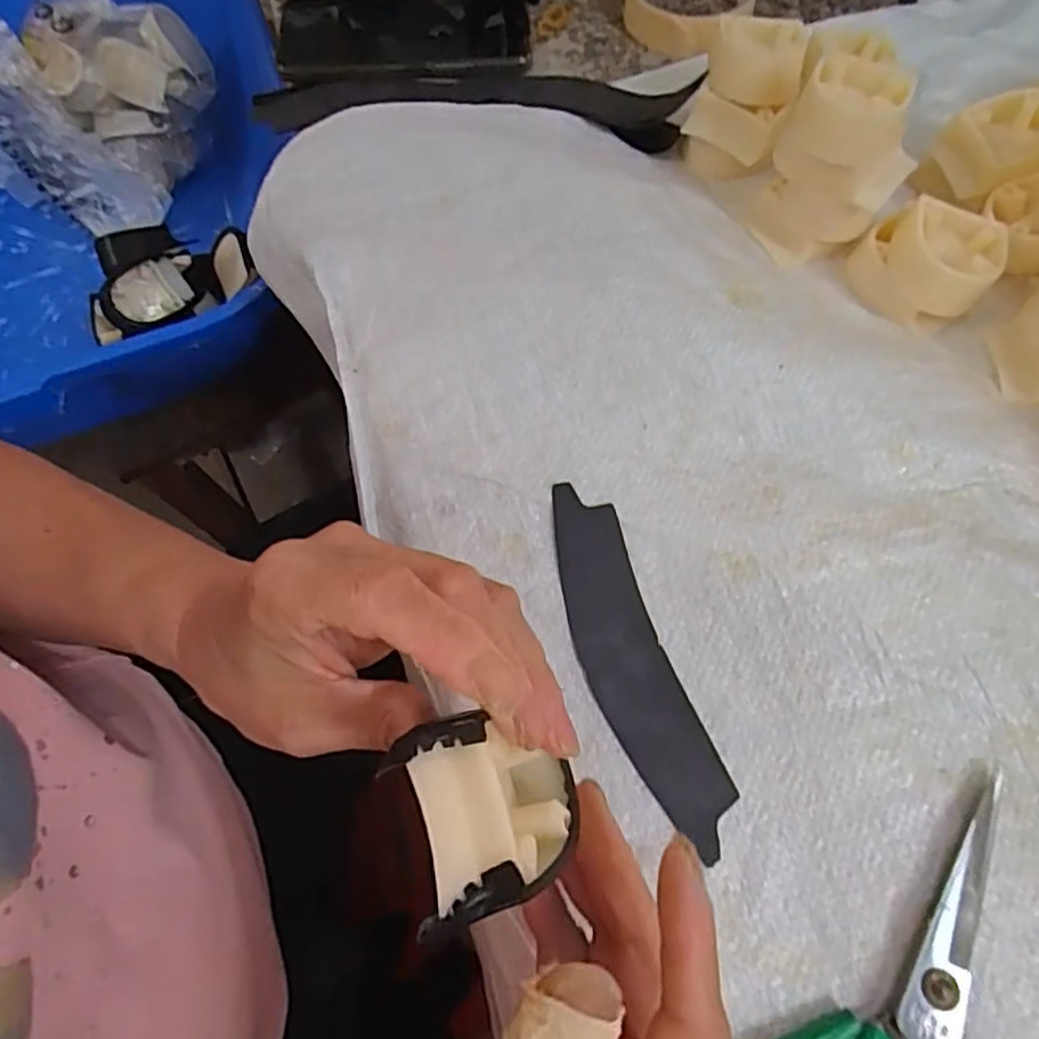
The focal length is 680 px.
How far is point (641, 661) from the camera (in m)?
0.280
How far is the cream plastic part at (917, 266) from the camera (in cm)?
33.8
